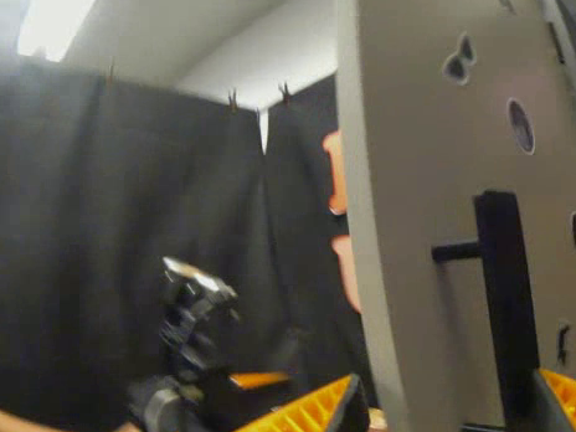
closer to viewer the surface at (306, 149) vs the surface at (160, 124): the surface at (306, 149)
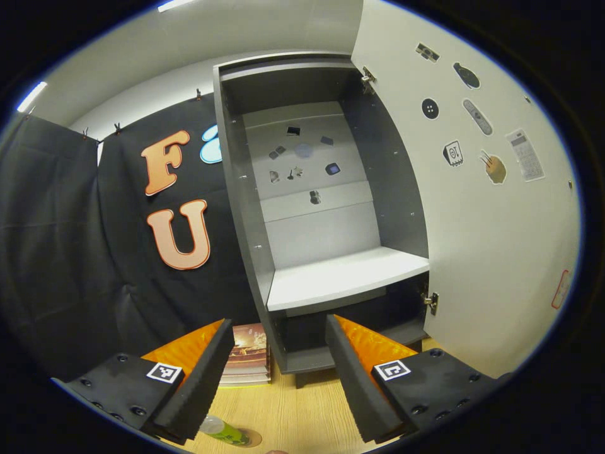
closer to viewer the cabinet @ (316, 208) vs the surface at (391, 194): the surface at (391, 194)
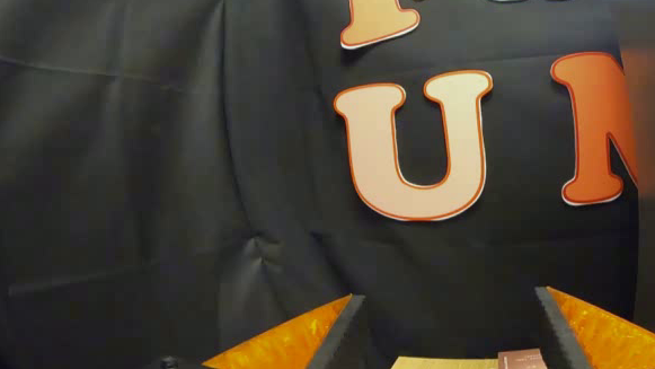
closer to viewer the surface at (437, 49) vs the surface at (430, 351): the surface at (437, 49)
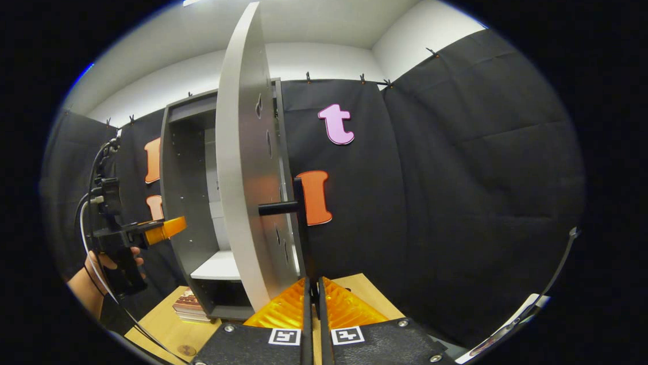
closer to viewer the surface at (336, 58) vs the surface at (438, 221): the surface at (438, 221)
